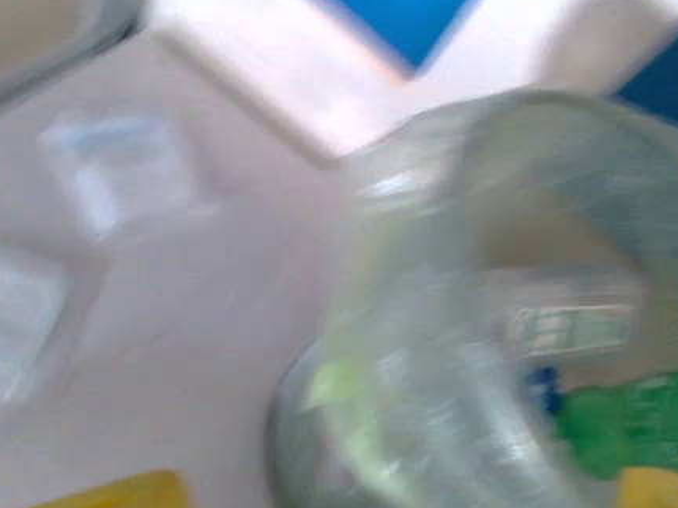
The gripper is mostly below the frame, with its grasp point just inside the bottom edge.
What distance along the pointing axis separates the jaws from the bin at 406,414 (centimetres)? 11.4 cm
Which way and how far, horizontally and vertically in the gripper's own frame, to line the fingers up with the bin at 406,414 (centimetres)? 0.3 cm to the right, 7.5 cm down
